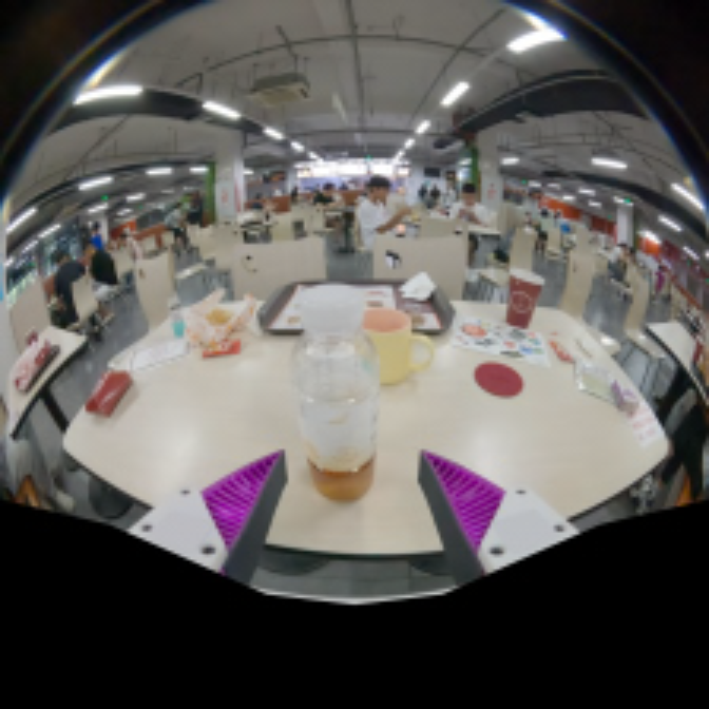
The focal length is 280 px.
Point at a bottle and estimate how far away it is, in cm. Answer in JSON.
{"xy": [337, 365], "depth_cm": 17.4}
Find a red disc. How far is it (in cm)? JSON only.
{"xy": [498, 381], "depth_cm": 40.9}
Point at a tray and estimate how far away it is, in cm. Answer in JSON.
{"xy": [438, 305], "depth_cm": 61.9}
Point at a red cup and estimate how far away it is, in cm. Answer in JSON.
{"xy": [527, 286], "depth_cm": 51.0}
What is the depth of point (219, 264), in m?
2.226
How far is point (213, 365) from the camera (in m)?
0.468
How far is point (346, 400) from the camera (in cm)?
18.2
